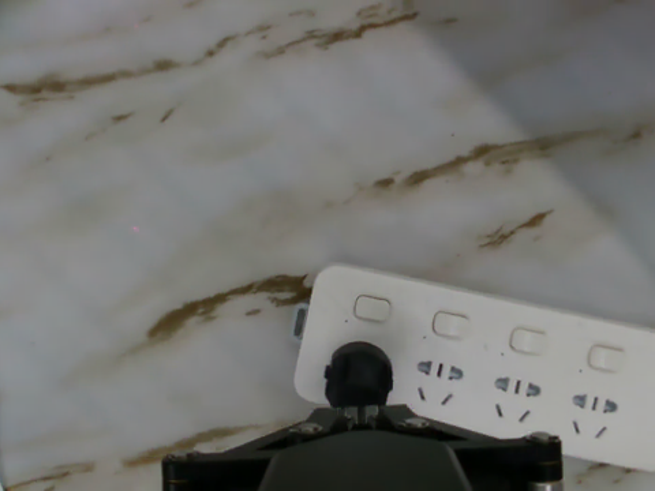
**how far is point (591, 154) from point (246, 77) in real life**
195 millimetres

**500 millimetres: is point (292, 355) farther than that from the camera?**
No

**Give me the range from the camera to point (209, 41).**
341 millimetres

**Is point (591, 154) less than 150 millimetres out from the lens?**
No

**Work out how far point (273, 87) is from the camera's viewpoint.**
341 millimetres

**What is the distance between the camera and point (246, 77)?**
341 millimetres

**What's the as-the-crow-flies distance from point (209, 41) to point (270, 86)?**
40 millimetres

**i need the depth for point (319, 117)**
341 millimetres

